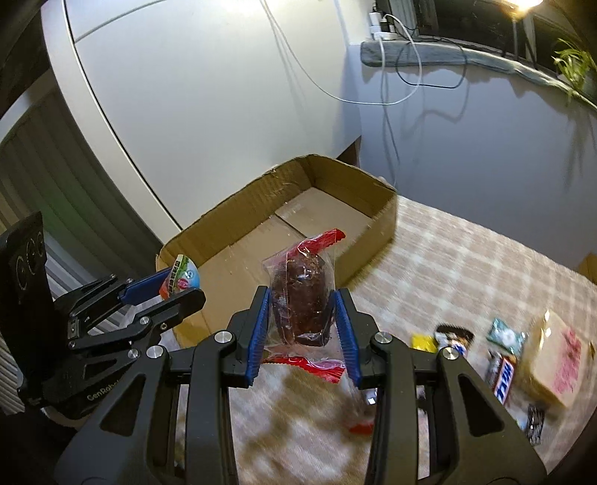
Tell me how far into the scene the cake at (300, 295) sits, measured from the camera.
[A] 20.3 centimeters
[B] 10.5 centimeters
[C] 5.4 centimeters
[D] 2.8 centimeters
[B] 10.5 centimeters
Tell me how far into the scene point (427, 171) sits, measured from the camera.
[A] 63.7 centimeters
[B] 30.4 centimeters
[A] 63.7 centimeters
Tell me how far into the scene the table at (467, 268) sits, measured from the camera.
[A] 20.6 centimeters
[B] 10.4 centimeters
[A] 20.6 centimeters
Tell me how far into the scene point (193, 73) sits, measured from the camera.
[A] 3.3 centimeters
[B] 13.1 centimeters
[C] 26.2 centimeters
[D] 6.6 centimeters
[C] 26.2 centimeters
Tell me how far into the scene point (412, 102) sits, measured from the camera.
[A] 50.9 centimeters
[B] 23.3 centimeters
[A] 50.9 centimeters
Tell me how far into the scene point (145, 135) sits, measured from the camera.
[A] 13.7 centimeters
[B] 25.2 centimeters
[B] 25.2 centimeters
